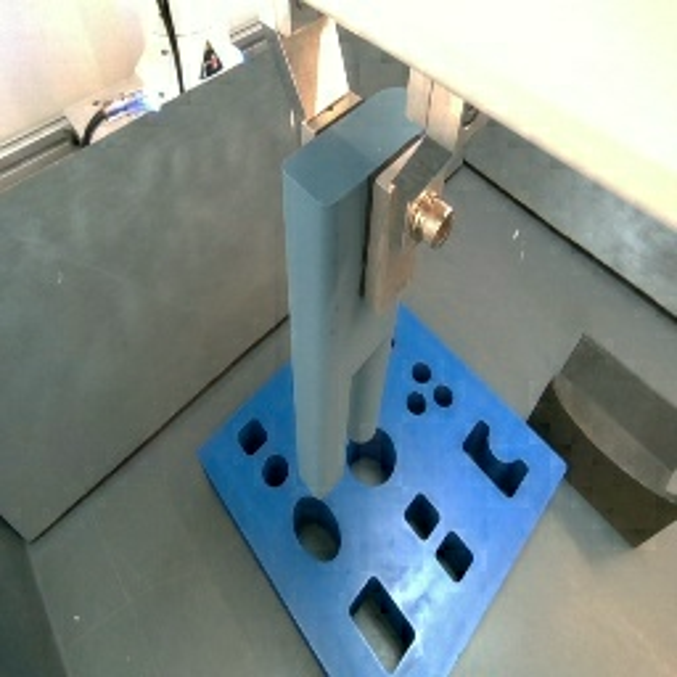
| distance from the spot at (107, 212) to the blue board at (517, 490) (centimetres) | 41 |
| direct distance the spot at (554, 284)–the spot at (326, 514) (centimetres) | 37 |
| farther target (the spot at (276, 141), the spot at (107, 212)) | spot at (276, 141) |
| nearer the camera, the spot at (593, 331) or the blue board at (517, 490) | blue board at (517, 490) |
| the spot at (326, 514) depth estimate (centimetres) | 35 |
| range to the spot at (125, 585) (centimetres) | 36 |
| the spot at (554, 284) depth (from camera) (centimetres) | 52 |
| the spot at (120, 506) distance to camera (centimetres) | 39 |
